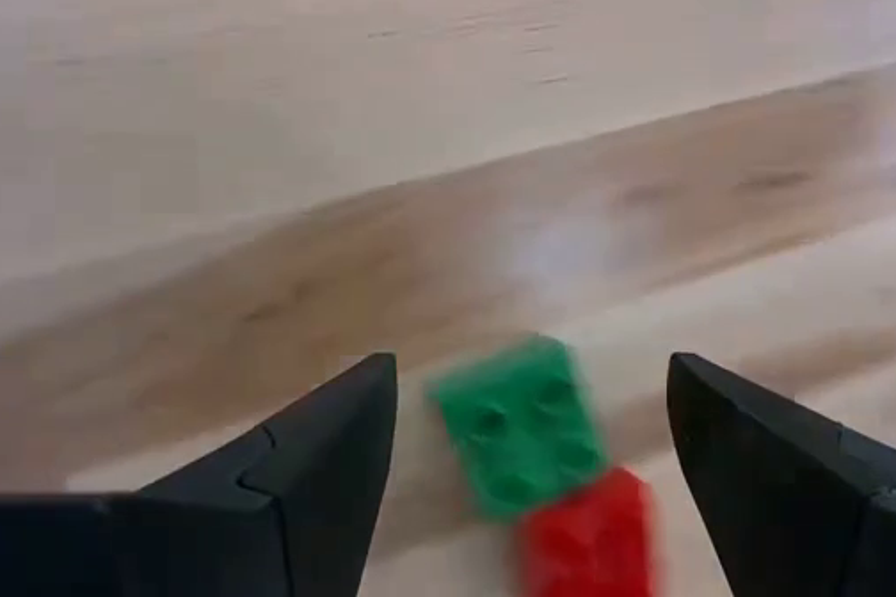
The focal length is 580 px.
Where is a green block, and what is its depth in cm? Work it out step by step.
Pixel: (514, 413)
Edge pixels: (460, 454), (583, 402)
Span in pixels = √((583 − 460)² + (454 − 402)²) = 134 px
True span ≈ 2.9 cm
Depth = focal length × true span ÷ span in pixels = 580 × 2.9 ÷ 134 = 12.6 cm
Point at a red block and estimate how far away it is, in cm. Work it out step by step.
Pixel: (585, 535)
Edge pixels: (520, 532), (651, 532)
Span in pixels = 651 − 520 = 131 px
True span ≈ 3.1 cm
Depth = focal length × true span ÷ span in pixels = 580 × 3.1 ÷ 131 = 13.7 cm
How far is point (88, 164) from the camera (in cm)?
12.0
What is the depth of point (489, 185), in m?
0.142
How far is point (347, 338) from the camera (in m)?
0.136
